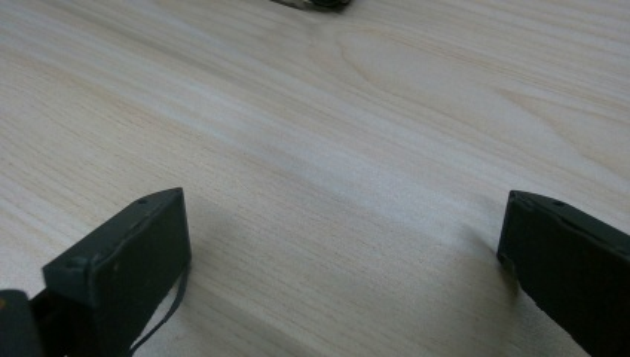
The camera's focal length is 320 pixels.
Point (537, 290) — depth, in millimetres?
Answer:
Approximately 74 millimetres
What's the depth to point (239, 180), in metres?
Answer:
Approximately 0.110 metres
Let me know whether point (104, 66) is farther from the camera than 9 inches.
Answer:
Nope
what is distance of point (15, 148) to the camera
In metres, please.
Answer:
Approximately 0.115 metres
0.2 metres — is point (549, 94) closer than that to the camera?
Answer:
Yep
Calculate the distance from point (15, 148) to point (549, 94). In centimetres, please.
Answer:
Approximately 20.2 centimetres
